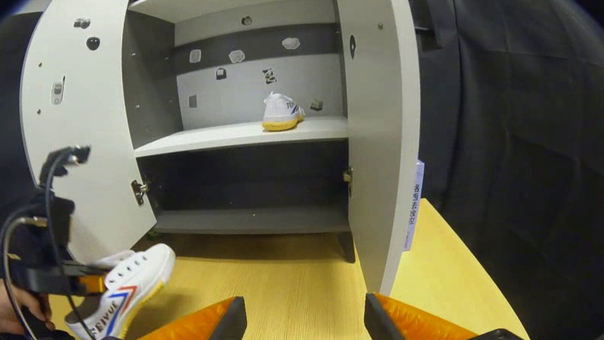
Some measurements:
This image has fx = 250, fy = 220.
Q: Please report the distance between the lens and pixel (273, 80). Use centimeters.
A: Maybe 68.9 centimeters.
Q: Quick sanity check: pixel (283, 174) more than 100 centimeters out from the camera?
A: No.
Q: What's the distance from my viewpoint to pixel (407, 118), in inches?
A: Its depth is about 7.2 inches.
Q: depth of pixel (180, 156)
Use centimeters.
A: Around 71.6 centimeters.
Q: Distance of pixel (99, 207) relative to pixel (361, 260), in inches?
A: Best guess: 19.3 inches.
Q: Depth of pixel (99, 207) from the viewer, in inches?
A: About 13.5 inches.
